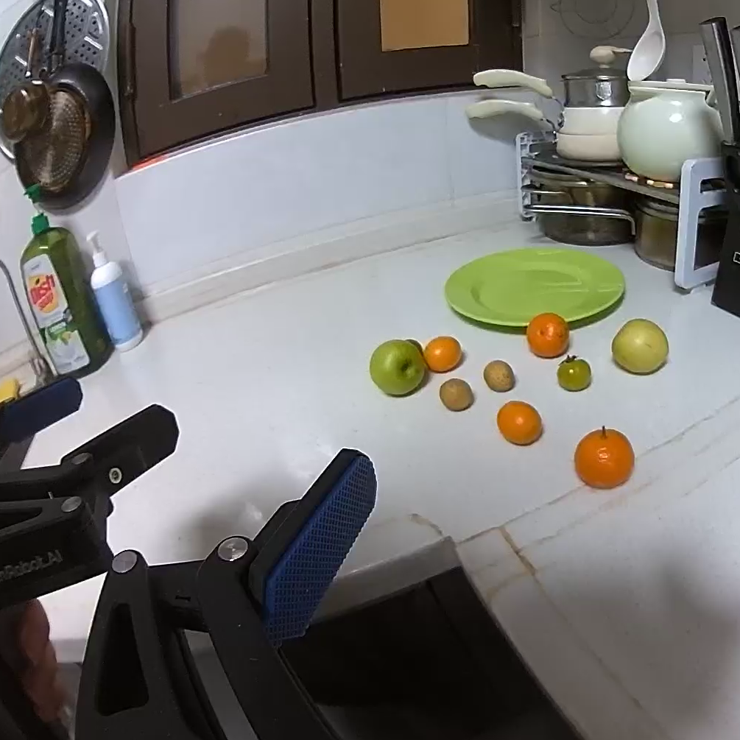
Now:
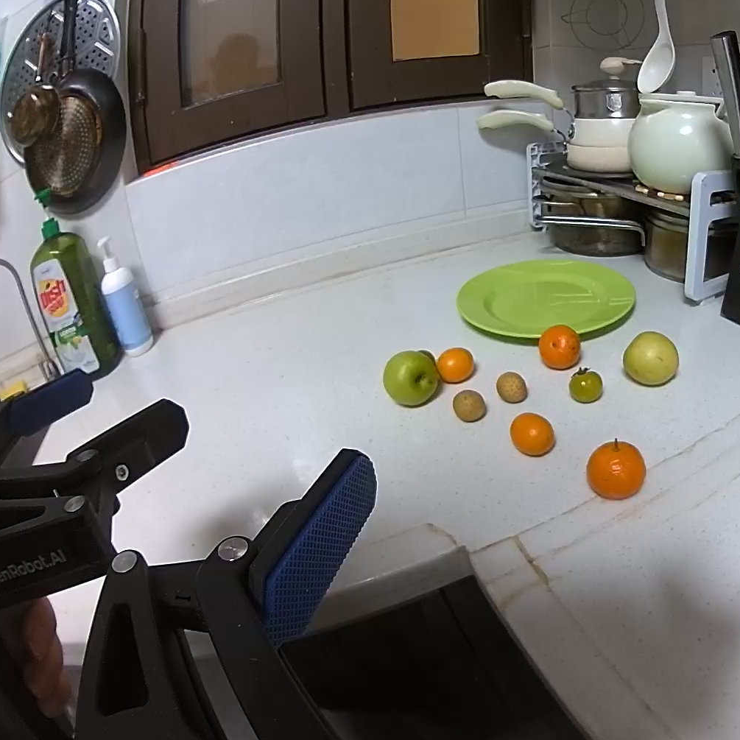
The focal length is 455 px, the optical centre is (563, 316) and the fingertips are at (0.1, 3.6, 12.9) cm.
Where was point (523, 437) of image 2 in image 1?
[509, 425]
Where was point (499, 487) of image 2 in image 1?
[485, 476]
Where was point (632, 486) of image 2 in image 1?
[620, 474]
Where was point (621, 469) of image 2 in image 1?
[608, 457]
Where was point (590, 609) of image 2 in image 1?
[577, 600]
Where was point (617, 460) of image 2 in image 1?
[604, 448]
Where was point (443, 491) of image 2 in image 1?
[428, 481]
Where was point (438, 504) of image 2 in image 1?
[423, 494]
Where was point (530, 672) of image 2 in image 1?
[518, 665]
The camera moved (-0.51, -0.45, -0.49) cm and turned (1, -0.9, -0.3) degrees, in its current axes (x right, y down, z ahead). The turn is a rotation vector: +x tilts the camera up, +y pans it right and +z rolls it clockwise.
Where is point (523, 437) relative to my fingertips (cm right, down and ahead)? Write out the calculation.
Match in image 1: (509, 425)
Lens distortion: small
With the camera's turn undone = (509, 425) rotated by (-1, 0.9, 0.3) degrees = (515, 433)
Shift in x = 515 - 523 = -8 px, too small to triangulate
Estimated depth ≈ 33.8 cm
Right of the camera ≈ -3.0 cm
Down from the camera ≈ 9.2 cm
Offset = (right, down, depth) - fingertips = (-3.0, 9.2, 33.8) - (0.1, 3.6, 12.9) = (-3.1, 5.6, 20.9) cm
Between the fingers? no
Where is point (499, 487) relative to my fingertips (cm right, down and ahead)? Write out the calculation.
Match in image 1: (485, 476)
Lens distortion: small
With the camera's turn undone = (485, 476) rotated by (-1, 0.9, 0.3) degrees = (491, 484)
Shift in x = 491 - 499 = -8 px, too small to triangulate
Estimated depth ≈ 31.5 cm
Right of the camera ≈ -4.7 cm
Down from the camera ≈ 12.5 cm
Offset = (right, down, depth) - fingertips = (-4.7, 12.5, 31.5) - (0.1, 3.6, 12.9) = (-4.8, 8.9, 18.6) cm
Between the fingers? no
